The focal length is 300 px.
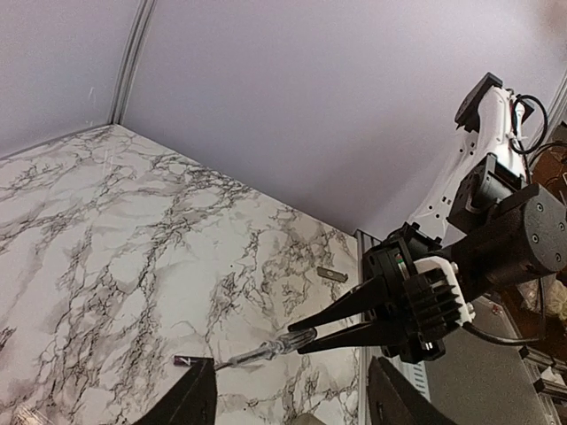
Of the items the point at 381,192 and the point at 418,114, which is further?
the point at 381,192

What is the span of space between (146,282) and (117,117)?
1.945ft

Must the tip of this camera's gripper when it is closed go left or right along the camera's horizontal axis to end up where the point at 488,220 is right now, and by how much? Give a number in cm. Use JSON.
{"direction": "right", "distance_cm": 18.0}

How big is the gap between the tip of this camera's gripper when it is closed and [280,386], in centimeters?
25.0

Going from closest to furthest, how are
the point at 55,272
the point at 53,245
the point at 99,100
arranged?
the point at 55,272, the point at 53,245, the point at 99,100

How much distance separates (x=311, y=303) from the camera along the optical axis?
1.470ft

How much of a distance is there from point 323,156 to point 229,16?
0.40 meters

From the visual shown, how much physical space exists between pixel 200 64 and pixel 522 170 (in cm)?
68.3

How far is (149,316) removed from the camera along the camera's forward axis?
1.008 feet

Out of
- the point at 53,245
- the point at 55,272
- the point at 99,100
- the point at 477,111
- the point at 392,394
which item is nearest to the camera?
the point at 392,394

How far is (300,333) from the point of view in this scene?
21.8cm

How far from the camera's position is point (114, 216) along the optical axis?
0.41 meters

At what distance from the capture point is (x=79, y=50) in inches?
18.55

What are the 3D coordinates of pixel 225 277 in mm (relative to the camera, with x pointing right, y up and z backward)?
(-91, -84, -416)

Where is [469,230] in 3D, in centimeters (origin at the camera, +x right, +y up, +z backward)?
(17.9, -1.2, -26.1)

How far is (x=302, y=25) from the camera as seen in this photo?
0.56 m

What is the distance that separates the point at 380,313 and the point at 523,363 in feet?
2.12

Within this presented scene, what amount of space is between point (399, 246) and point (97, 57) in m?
0.74

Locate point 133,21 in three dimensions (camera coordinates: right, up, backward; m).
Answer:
(-0.396, 0.502, -0.578)

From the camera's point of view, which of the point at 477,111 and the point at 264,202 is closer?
the point at 477,111

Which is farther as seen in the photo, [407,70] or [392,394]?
[407,70]

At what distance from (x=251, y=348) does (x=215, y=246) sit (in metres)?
0.19

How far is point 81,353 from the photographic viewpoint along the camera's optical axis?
227 mm

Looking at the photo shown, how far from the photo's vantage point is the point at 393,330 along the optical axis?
195 mm

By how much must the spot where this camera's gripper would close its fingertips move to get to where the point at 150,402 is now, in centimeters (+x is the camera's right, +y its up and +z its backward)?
(-13.2, -11.9, -13.2)

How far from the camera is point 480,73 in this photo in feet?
1.72

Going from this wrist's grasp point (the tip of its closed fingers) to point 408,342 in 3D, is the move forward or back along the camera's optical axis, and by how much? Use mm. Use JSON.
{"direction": "forward", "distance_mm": 106}
